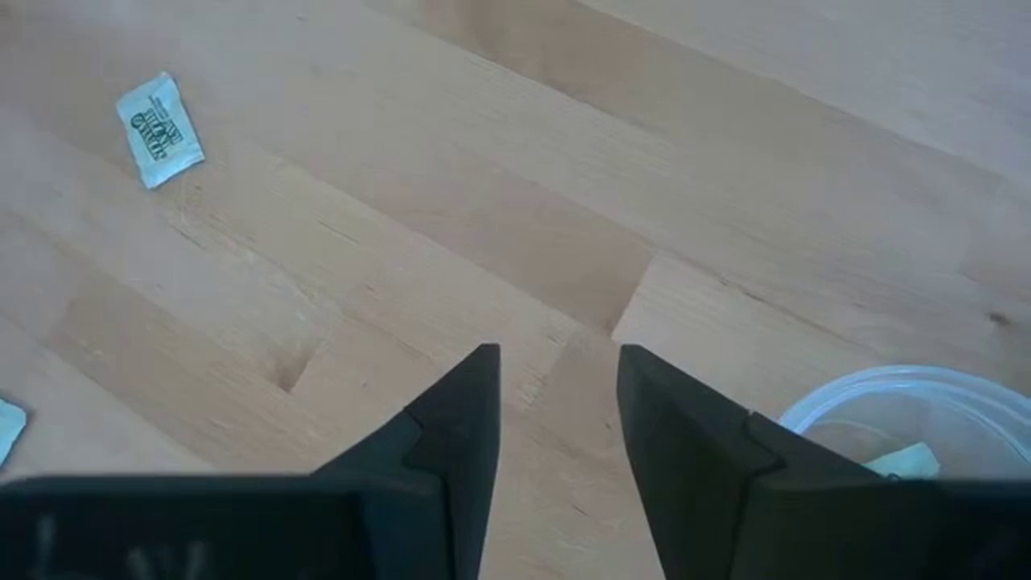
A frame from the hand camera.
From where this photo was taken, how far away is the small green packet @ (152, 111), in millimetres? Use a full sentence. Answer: In this image, the depth of the small green packet @ (152, 111) is roughly 282 mm.
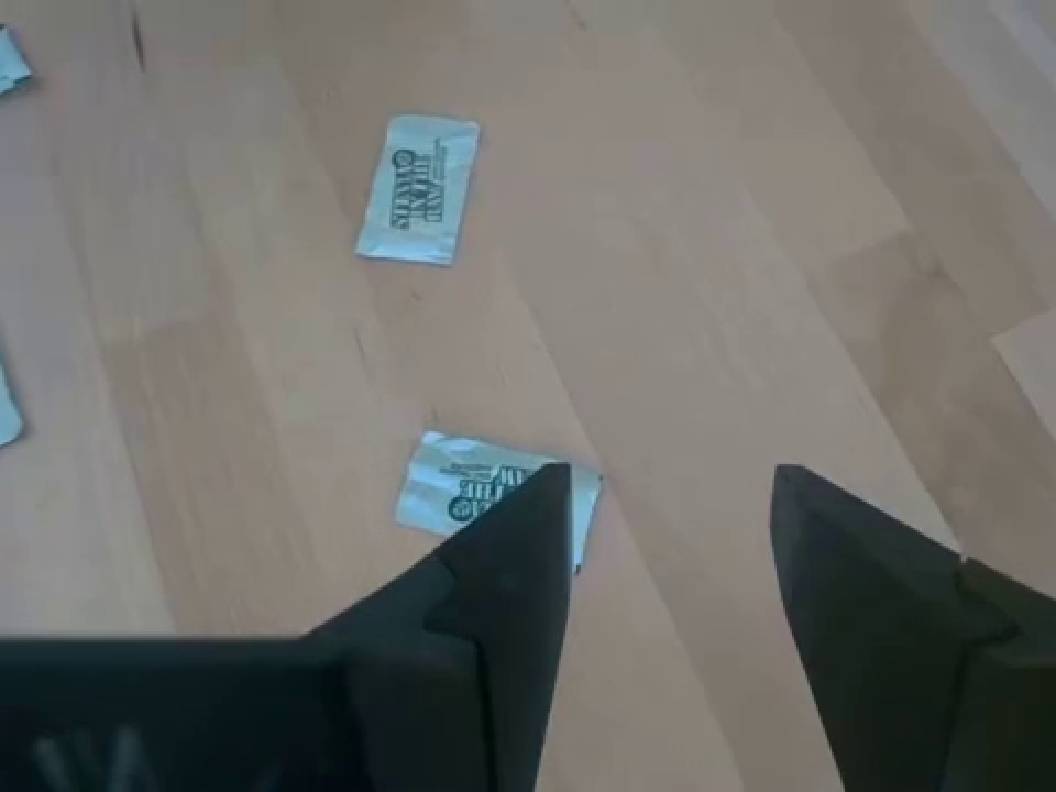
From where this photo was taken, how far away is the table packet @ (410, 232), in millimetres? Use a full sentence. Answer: In this image, the depth of the table packet @ (410, 232) is roughly 259 mm.
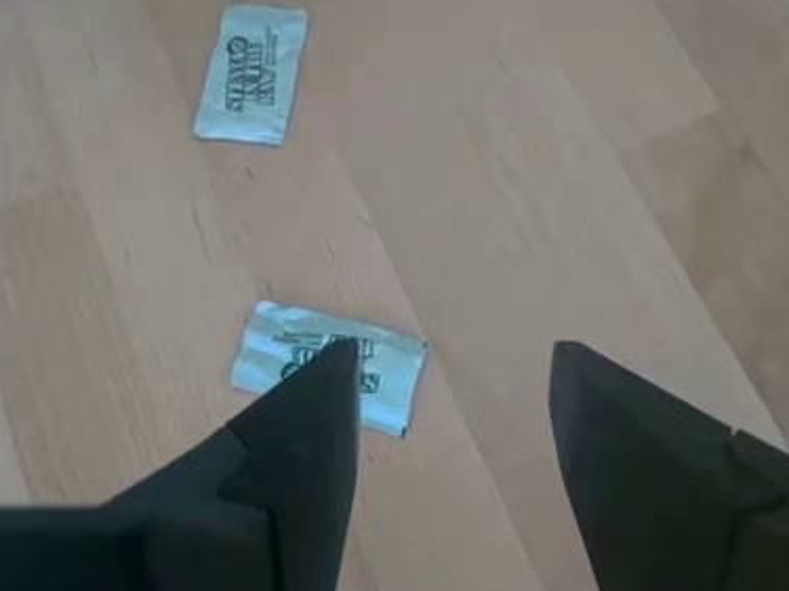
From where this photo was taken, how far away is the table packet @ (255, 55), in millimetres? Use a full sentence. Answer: In this image, the depth of the table packet @ (255, 55) is roughly 271 mm.
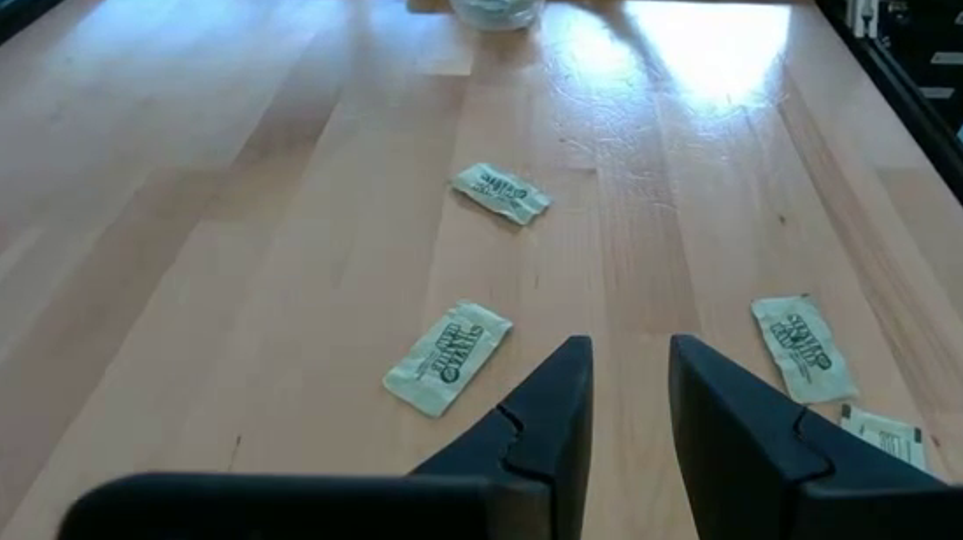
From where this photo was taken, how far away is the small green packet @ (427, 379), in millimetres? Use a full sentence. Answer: In this image, the depth of the small green packet @ (427, 379) is roughly 266 mm.
